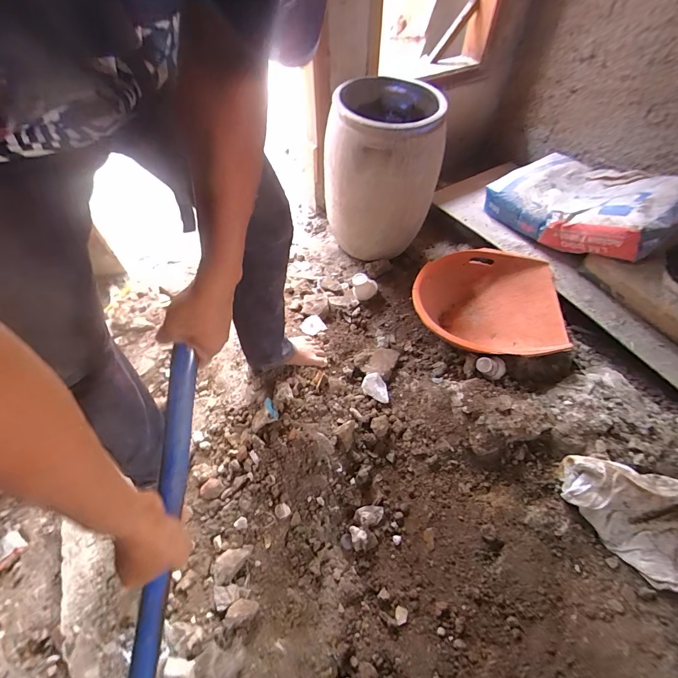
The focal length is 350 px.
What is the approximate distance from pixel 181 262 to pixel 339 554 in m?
1.100

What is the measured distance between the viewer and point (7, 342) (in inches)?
10.53

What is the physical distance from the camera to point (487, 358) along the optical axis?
0.949 metres

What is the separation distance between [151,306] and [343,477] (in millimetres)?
821

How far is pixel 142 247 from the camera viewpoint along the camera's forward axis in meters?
1.354

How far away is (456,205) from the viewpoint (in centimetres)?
140.9

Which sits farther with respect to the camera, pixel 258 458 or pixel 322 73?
pixel 322 73

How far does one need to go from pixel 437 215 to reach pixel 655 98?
69.2 centimetres

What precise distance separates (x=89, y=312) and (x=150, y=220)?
101.4 cm

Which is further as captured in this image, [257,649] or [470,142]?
[470,142]

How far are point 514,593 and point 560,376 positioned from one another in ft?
1.771

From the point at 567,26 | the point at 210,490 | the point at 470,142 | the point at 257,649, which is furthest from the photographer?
the point at 470,142

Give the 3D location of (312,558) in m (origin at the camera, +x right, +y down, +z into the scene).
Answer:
(-0.059, 0.485, 0.772)

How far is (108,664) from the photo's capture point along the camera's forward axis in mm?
635

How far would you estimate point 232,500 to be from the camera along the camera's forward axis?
805mm

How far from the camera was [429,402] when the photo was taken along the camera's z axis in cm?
97.0

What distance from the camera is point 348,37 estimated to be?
109.4cm

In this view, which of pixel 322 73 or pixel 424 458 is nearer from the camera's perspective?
pixel 424 458

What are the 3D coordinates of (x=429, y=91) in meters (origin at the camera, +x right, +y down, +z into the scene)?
(0.258, -0.709, 1.000)

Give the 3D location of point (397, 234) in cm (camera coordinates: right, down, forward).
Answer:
(18.7, -33.3, 111.0)

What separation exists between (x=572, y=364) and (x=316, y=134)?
3.610 feet

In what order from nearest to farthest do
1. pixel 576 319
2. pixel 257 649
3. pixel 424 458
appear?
pixel 257 649
pixel 424 458
pixel 576 319

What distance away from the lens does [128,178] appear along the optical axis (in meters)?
1.318
